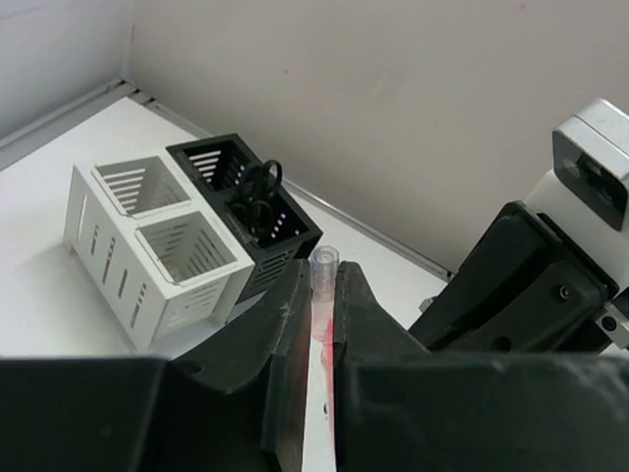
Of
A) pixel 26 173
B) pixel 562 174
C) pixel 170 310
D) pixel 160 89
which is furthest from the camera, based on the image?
pixel 160 89

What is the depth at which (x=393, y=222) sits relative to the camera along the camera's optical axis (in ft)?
2.985

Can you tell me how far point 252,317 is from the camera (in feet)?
0.327

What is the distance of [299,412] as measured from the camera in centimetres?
11.3

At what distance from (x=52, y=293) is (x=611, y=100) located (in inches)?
29.28

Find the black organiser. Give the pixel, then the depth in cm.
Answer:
[242, 203], 59.6 cm

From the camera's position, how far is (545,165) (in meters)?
0.753

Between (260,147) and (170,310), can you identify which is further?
(260,147)

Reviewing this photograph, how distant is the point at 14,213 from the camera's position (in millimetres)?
615

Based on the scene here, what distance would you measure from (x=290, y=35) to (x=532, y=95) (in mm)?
369

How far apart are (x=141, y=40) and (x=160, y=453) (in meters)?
0.930

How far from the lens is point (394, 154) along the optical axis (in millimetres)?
828

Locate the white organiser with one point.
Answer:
(151,242)

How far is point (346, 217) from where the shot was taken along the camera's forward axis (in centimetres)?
88.3

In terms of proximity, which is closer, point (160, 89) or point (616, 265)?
point (616, 265)

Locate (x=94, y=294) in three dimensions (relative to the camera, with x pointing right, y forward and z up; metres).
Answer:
(-0.247, 0.587, -0.065)

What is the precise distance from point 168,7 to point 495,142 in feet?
1.832

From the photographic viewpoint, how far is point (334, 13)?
2.375 ft

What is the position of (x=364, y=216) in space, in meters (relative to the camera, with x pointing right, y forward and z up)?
(0.092, 0.922, 0.036)
